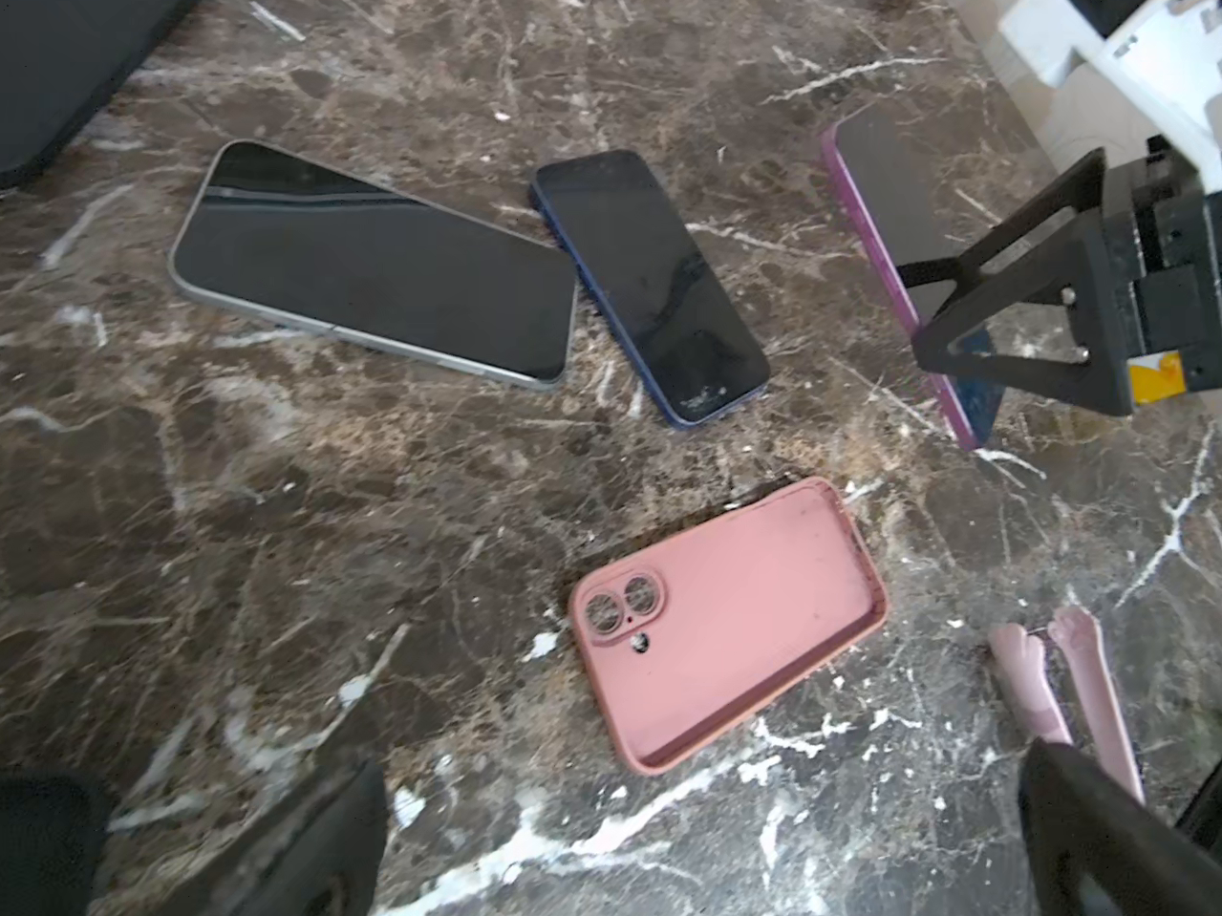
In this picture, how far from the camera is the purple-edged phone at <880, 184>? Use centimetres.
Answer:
27.4
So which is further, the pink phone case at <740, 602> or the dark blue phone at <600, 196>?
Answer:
dark blue phone
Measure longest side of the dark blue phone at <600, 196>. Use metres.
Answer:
0.145
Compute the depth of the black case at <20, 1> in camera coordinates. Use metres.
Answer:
0.247
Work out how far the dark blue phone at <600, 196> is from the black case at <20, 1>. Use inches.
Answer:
9.1
